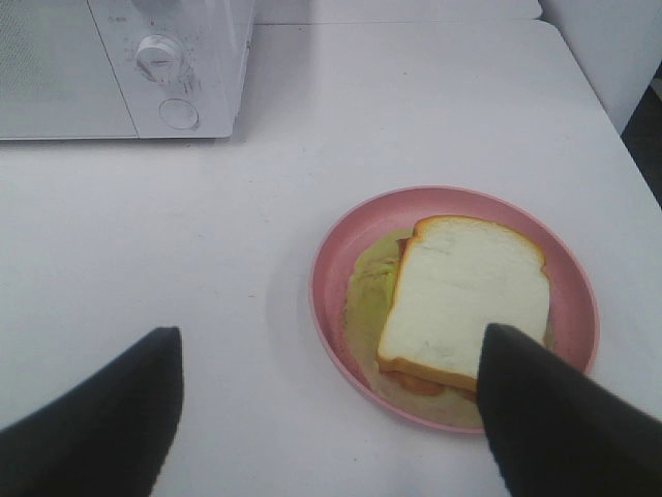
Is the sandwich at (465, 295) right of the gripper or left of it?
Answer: right
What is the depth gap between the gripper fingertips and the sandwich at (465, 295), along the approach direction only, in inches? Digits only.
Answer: 8.4
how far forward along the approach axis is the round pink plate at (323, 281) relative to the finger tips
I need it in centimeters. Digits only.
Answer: 26.1
